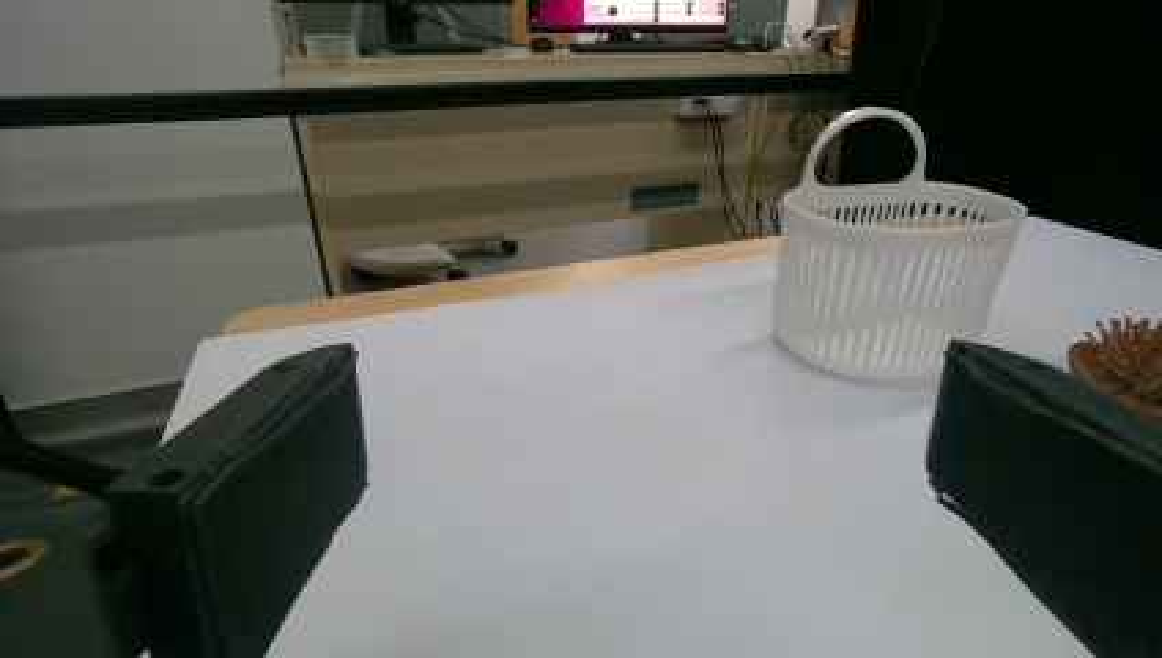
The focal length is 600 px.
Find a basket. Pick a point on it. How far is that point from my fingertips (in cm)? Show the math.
Where the fingertips would meet: pixel (632, 368), depth ~ 11.4 cm
Basket: pixel (897, 248), depth ~ 30.4 cm
Ahead = object depth - fingertip depth = 30.4 - 11.4 = 19.0 cm
Right of the fingertips ~ 15.2 cm
Down from the fingertips ~ -4.9 cm
Distance = sqrt(ahead**2 + right**2 + down**2) = sqrt(19.0**2 + 15.2**2 + (-4.9)**2) = 24.8 cm
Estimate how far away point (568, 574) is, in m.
0.224
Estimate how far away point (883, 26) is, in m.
1.335
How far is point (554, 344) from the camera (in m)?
0.391
